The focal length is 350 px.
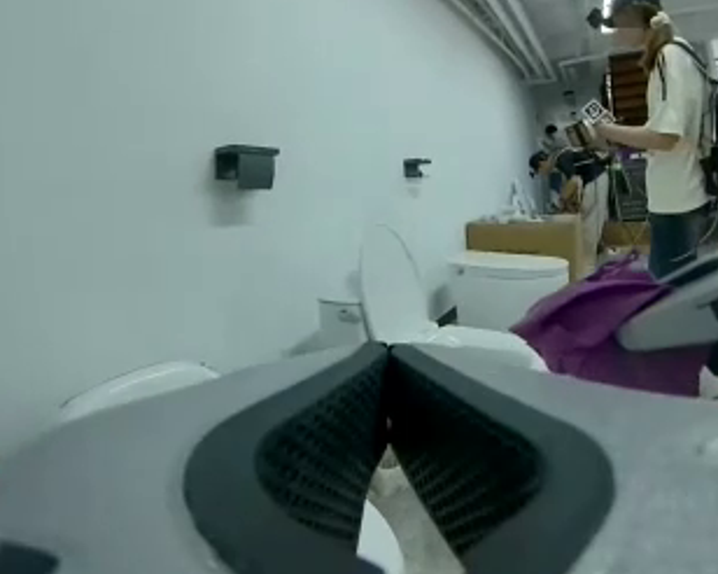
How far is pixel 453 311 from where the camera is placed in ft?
7.706

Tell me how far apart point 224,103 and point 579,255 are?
2.401 m

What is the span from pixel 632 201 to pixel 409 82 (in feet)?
13.769

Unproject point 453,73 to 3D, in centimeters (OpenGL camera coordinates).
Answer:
(71.8, 160.0, -226.9)

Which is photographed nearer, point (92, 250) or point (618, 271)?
point (618, 271)

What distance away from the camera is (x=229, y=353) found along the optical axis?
1.154 m

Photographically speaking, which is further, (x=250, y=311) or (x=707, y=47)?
(x=707, y=47)

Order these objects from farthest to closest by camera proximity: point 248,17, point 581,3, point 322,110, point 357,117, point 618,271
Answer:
point 581,3 → point 357,117 → point 322,110 → point 248,17 → point 618,271

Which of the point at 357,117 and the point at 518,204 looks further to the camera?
the point at 518,204

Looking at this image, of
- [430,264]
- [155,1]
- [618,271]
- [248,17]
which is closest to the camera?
[618,271]

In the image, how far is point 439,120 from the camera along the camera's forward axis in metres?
2.139

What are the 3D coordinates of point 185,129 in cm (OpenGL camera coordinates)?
(-51.5, 42.4, -89.9)

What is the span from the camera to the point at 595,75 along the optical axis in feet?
13.372

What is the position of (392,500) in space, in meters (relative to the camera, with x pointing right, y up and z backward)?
(0.095, -0.694, -1.125)

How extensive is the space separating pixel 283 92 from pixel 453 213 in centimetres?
160.9

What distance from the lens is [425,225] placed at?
82.38 inches

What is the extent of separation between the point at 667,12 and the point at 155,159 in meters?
5.183

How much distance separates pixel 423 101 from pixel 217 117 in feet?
4.729

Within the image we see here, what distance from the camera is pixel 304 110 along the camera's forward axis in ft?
4.048

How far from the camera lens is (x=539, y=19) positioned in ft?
9.720

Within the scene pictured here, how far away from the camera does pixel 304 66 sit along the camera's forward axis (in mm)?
1187

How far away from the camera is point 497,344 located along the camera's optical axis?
117.7 centimetres

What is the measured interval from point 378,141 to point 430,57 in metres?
0.941
